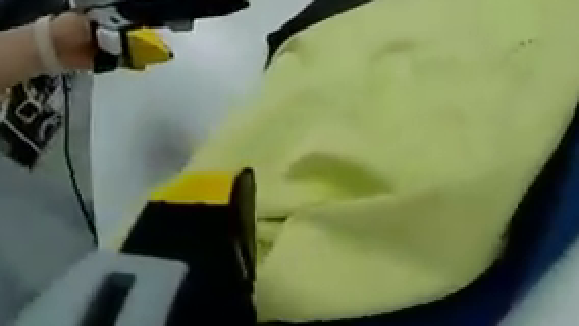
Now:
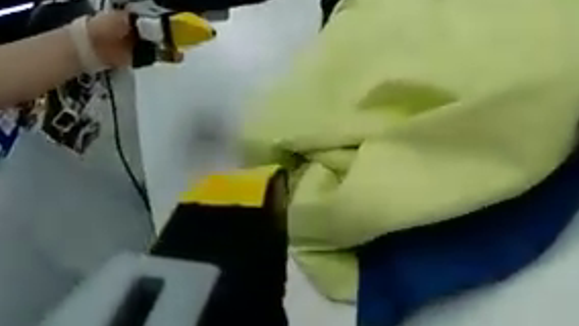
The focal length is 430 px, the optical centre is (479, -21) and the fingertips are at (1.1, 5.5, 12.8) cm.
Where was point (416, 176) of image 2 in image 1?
[341, 264]
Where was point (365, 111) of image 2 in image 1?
[294, 180]
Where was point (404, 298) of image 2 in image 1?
out of view
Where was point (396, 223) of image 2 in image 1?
[320, 312]
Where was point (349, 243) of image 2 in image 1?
[277, 318]
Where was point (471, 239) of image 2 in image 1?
out of view
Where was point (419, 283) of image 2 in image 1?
out of view
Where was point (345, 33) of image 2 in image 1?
[285, 83]
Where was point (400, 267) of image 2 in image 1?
out of view
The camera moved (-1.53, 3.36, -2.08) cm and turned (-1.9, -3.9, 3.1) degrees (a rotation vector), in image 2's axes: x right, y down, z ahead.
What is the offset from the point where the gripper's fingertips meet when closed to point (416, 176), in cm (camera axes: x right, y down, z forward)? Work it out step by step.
Same point in image 1: (341, 264)
Lens distortion: too large to triangulate
Estimated depth ≈ 18.3 cm
Right of the camera ≈ -2.9 cm
Down from the camera ≈ 9.1 cm
Offset = (right, down, depth) - fingertips = (-2.9, 9.1, 18.3) - (1.1, 5.5, 12.8) = (-4.0, 3.6, 5.5) cm
Is that point where the fingertips would close? no
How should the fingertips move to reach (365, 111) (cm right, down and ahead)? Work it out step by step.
Same point in image 1: (294, 180)
Lens distortion: too large to triangulate
Estimated depth ≈ 23.6 cm
Right of the camera ≈ -6.6 cm
Down from the camera ≈ 7.7 cm
Offset = (right, down, depth) - fingertips = (-6.6, 7.7, 23.6) - (1.1, 5.5, 12.8) = (-7.7, 2.2, 10.8) cm
Is that point where the fingertips would close? no
